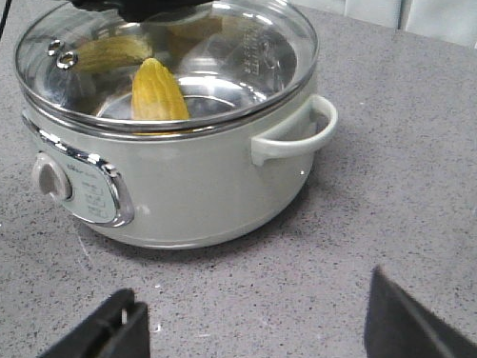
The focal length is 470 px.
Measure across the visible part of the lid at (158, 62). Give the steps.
Physical size ≈ 22.7 cm
Edge pixels: (20, 80), (316, 42)
Size in the image = sqrt((316 - 20)^2 + (80 - 42)^2) = 298 px
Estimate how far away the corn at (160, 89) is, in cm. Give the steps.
Physical size ≈ 4.2 cm
Edge pixels: (132, 89), (179, 89)
Size in the image = 179 - 132 = 47 px
Depth = focal length * physical size / size in the image = 470 * 4.2 / 47 = 42.0 cm
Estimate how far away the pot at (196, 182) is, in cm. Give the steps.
Physical size ≈ 22.0 cm
Edge pixels: (31, 139), (327, 100)
Size in the image = sqrt((327 - 31)^2 + (139 - 100)^2) = 299 px
Depth = focal length * physical size / size in the image = 470 * 22.0 / 299 = 34.6 cm
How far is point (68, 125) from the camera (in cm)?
31.7
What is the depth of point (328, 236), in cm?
41.5
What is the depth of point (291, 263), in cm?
39.6
